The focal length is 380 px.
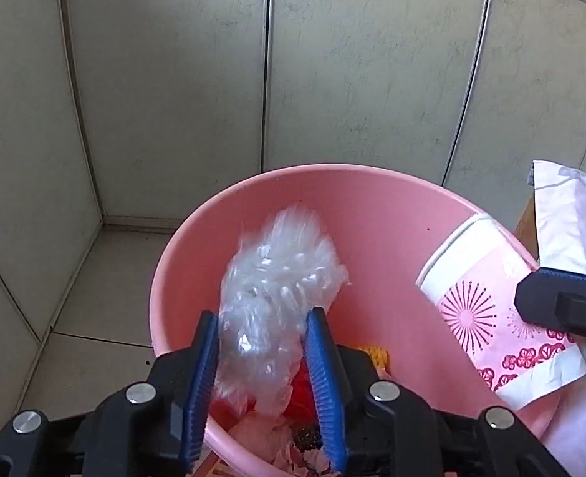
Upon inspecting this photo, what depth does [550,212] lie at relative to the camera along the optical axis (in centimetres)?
27.8

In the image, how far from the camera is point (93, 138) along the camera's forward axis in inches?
27.72

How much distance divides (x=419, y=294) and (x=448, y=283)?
0.162 meters

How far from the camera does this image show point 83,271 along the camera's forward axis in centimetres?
76.0

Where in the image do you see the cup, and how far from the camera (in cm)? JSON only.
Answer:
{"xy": [492, 301], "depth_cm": 13.3}

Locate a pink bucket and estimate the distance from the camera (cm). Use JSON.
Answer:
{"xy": [204, 249], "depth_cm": 22.1}

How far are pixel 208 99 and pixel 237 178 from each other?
0.182m

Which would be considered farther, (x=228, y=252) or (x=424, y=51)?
(x=424, y=51)

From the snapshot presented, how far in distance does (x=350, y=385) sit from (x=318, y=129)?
26.68 inches

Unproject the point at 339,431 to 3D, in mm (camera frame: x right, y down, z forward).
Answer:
(10, 40, 73)

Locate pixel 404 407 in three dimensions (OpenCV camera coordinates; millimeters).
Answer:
(24, 36, 74)

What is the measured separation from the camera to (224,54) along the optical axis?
610 mm

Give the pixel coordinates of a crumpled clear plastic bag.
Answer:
[280,276]

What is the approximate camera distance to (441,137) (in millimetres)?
727

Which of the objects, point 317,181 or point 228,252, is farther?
point 317,181

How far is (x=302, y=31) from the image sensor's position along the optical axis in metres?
0.590

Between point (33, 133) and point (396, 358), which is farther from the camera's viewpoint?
point (33, 133)

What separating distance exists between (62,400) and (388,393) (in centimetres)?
67.4

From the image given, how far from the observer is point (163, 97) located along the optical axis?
659mm

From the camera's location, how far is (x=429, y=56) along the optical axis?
0.616 metres
